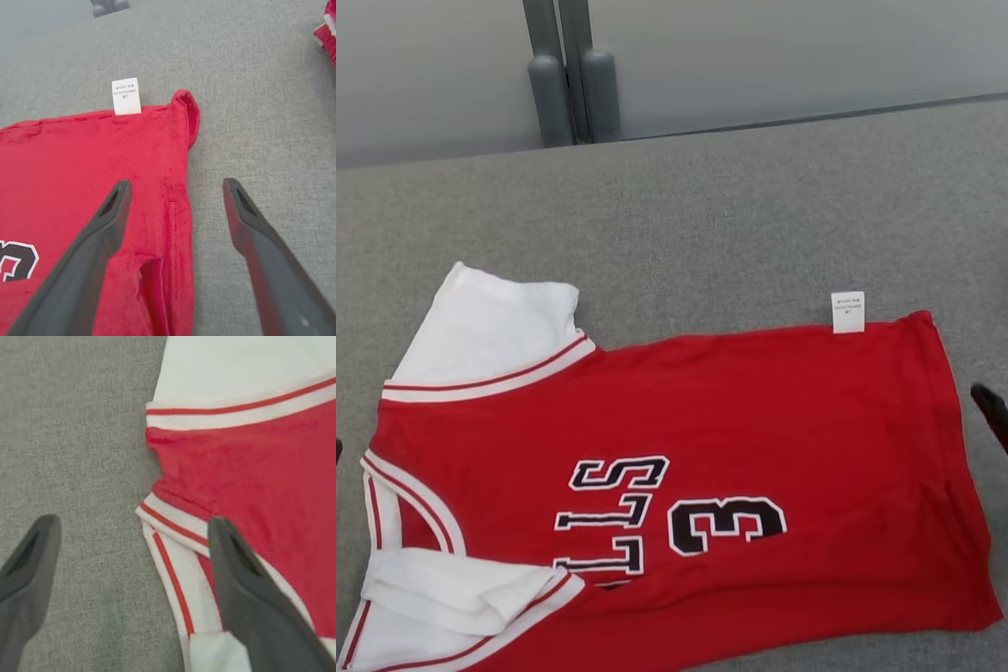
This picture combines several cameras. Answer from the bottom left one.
Distance (the garment at <320, 474>, the spot at <287, 565>)	5.6 cm
estimated depth of the garment at <320, 474>	21.7 cm
nearer item, the spot at <287, 565> vs the spot at <293, 664>	the spot at <293, 664>
depth to the spot at <101, 425>	22.1 cm
the spot at <170, 669> z distance from camera	18.7 cm
the spot at <312, 524> depth from viewpoint	20.9 cm
